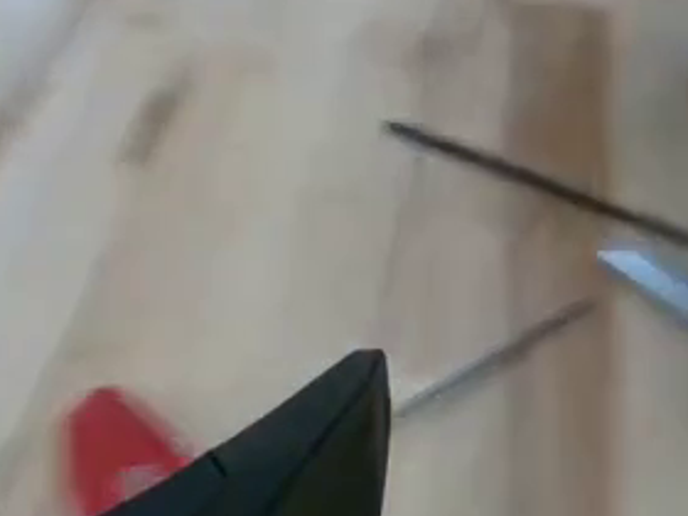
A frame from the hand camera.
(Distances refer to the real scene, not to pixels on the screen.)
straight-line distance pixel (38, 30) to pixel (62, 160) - 2.5 inches
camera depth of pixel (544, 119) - 9.5 inches
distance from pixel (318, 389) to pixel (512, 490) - 3.7 inches
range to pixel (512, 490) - 6.7 inches
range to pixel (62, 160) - 9.5 inches
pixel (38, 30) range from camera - 11.1 inches
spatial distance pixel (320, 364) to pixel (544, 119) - 4.3 inches
